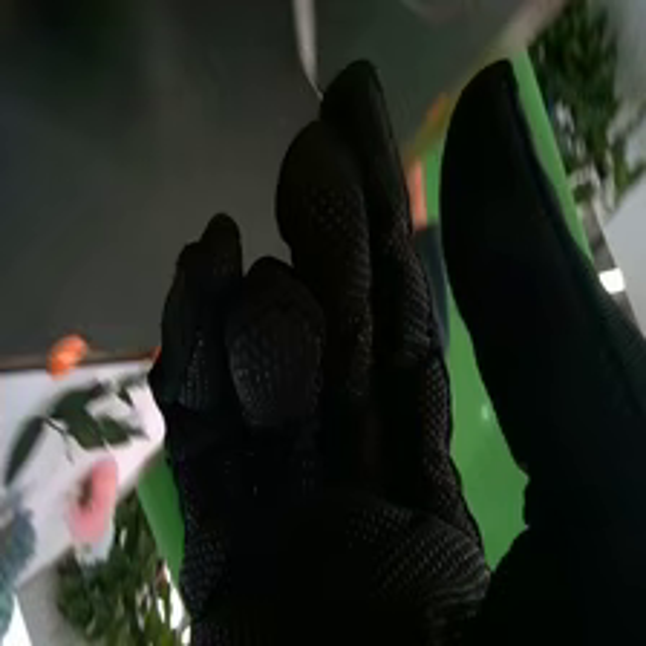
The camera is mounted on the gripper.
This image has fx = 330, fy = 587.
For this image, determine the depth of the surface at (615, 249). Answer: 285.9 cm
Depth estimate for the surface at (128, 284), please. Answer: 16.6 cm
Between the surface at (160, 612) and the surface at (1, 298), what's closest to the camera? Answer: the surface at (1, 298)
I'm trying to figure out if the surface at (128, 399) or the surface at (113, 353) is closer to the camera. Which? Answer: the surface at (113, 353)
